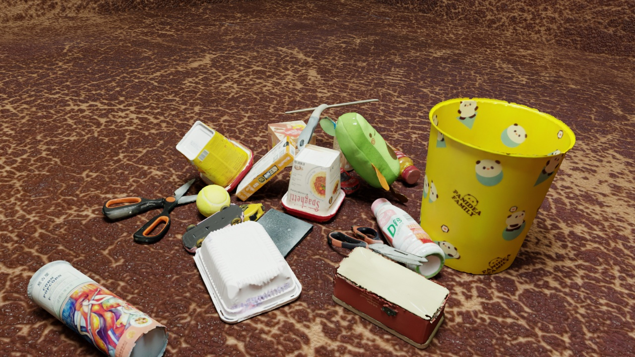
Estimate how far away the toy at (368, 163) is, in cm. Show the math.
Edge pixels: (338, 117), (407, 200)
Real size parallel to the image plane ≈ 22.5 cm
Size in pixels = √((407 - 338)² + (200 - 117)²) = 108 px
Focal length ≈ 460 px
Distance = focal length × real size / size in pixels = 460 × 22.5 / 108 = 95.8 cm
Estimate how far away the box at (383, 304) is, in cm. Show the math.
Edge pixels: (338, 266), (441, 323)
Real size parallel to the image plane ≈ 18.3 cm
Size in pixels = √((441 - 338)² + (323 - 266)²) = 118 px
Distance = focal length × real size / size in pixels = 460 × 18.3 / 118 = 71.3 cm
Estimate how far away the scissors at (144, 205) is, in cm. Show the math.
Edge pixels: (107, 218), (197, 195)
Real size parallel to the image plane ≈ 18.5 cm
Size in pixels = √((197 - 107)² + (218 - 195)²) = 93 px
Distance = focal length × real size / size in pixels = 460 × 18.5 / 93 = 91.5 cm
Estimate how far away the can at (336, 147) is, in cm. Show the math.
Edge pixels: (335, 122), (352, 170)
Real size parallel to the image plane ≈ 12.2 cm
Size in pixels = √((352 - 335)² + (170 - 122)²) = 51 px
Distance = focal length × real size / size in pixels = 460 × 12.2 / 51 = 110.0 cm
